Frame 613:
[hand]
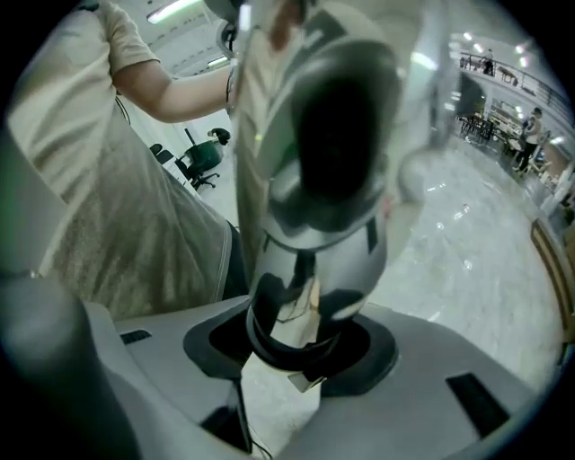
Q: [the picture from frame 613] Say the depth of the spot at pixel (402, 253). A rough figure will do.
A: 87 cm
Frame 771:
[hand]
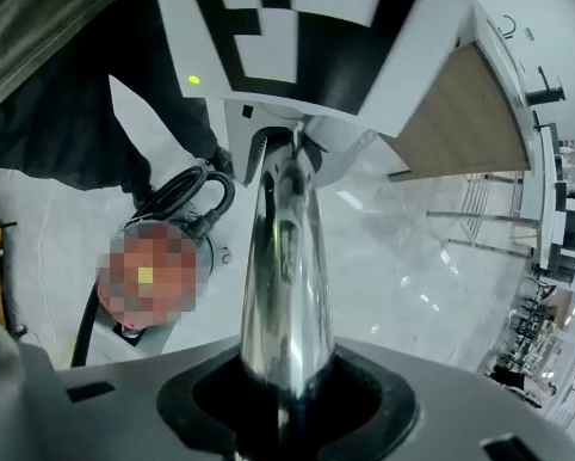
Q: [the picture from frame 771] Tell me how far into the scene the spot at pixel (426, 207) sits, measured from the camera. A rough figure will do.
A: 111 cm
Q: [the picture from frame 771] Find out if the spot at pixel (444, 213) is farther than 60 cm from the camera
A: yes
